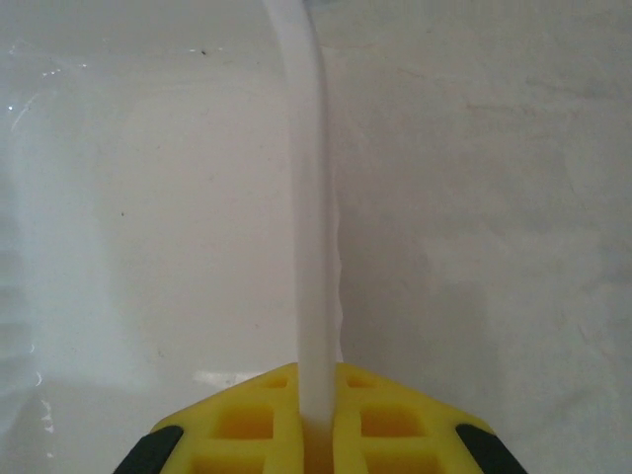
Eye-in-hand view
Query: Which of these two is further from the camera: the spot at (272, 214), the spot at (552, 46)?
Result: spot at (552, 46)
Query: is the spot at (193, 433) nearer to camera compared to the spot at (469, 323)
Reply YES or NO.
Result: YES
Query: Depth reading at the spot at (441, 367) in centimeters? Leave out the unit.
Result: 20.3
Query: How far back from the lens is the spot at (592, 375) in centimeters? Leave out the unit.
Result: 18.1
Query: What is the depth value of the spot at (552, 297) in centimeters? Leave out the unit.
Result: 19.1
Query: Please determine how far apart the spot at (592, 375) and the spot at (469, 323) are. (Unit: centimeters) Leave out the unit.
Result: 5.7
